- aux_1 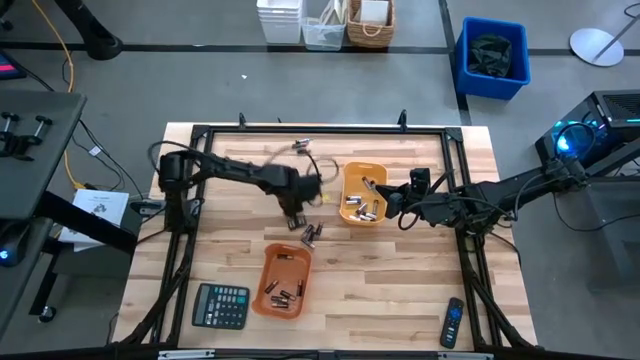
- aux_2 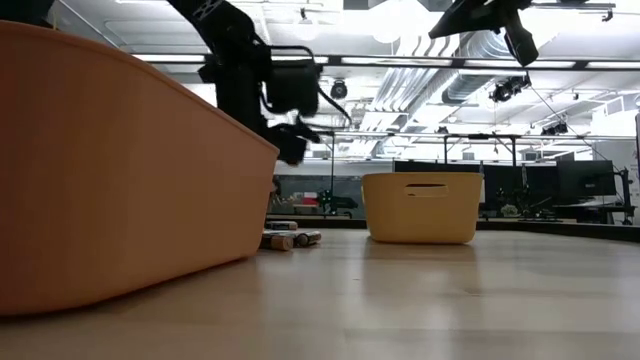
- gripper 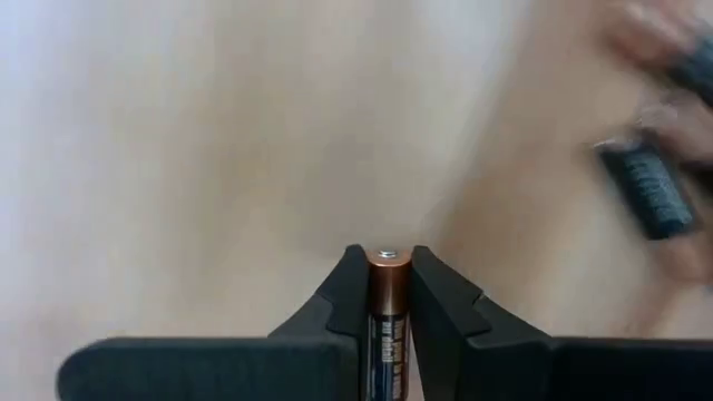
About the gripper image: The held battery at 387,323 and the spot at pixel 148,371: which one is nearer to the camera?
the spot at pixel 148,371
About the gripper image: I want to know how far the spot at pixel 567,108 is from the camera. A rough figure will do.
roughly 4 inches
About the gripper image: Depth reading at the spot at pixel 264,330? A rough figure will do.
roughly 5 inches
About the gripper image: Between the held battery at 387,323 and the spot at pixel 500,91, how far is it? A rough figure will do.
roughly 3 inches
